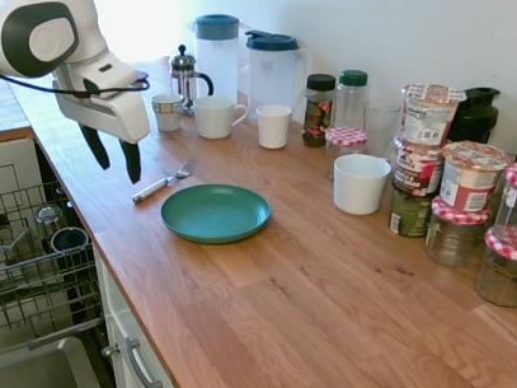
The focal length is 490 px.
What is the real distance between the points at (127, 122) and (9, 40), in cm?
18.6
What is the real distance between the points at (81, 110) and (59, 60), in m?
0.16
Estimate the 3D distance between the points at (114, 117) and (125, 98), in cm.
3.9
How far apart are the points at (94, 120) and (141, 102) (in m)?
0.10
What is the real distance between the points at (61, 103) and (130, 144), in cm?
15.4
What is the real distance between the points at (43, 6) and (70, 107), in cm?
22.0
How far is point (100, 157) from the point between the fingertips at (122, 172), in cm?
4.8
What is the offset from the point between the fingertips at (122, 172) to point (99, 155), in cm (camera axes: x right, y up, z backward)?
-4.1, 2.9, 0.0
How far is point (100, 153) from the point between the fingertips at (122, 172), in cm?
5.1
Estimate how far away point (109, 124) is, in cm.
75.6
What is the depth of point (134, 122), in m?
0.72
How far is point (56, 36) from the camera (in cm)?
62.2
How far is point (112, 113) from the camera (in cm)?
73.7
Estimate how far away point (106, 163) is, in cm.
88.4
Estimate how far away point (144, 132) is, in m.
0.74
